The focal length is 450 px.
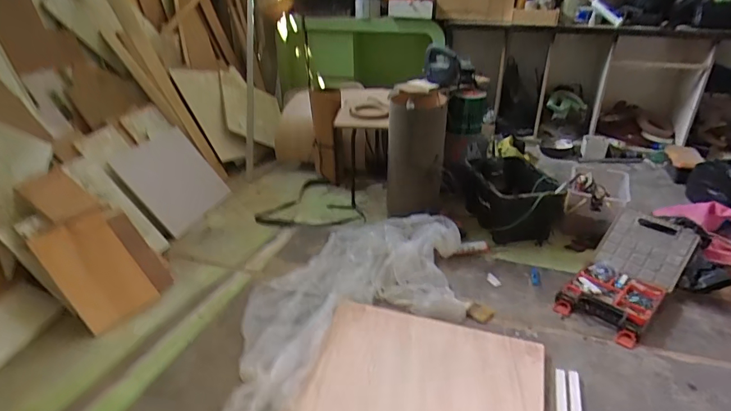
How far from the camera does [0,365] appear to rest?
1351 millimetres

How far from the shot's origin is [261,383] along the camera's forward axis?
49.20 inches

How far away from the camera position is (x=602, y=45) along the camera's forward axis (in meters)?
2.228

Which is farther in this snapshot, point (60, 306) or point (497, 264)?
point (497, 264)

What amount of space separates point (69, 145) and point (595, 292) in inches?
82.27

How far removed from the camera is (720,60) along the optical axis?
7.101ft

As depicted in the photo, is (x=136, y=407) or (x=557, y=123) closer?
(x=136, y=407)

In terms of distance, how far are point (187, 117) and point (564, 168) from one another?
209.1cm

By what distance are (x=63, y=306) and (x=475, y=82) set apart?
1781mm

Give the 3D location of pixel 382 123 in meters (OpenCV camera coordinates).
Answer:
(0.075, -0.371, 2.042)

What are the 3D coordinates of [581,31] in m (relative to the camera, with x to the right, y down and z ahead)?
(1.058, -0.849, 2.214)

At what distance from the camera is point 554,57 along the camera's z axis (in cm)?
232.1

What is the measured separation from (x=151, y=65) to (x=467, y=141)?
171.1cm

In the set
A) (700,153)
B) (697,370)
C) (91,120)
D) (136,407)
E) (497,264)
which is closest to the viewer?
(136,407)

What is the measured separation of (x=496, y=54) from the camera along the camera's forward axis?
226.6 centimetres

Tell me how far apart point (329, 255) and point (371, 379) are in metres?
0.587

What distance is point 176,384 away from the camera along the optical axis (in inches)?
52.50

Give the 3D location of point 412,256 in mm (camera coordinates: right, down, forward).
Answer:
(182, 195, 1736)

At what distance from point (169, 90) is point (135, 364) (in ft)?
5.207

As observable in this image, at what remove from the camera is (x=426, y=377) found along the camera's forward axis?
1.314m

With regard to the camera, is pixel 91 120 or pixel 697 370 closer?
pixel 697 370

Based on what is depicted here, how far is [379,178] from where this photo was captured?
2392mm

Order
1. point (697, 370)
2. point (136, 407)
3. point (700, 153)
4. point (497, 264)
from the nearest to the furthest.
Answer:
point (136, 407) < point (697, 370) < point (497, 264) < point (700, 153)
